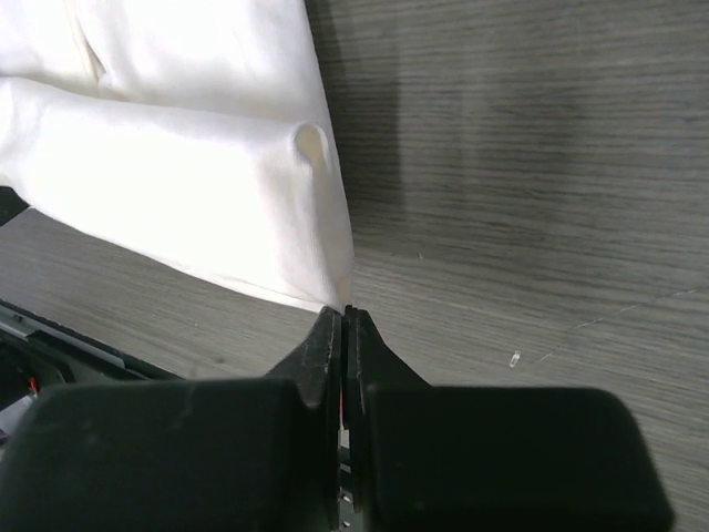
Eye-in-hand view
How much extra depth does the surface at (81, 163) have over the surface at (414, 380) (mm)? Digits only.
104
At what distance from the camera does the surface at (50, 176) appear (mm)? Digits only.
207
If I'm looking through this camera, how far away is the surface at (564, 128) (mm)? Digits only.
126
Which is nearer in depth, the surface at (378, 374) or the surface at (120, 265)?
surface at (378, 374)
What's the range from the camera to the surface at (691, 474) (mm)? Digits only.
155
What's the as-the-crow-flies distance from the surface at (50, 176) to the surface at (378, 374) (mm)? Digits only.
204
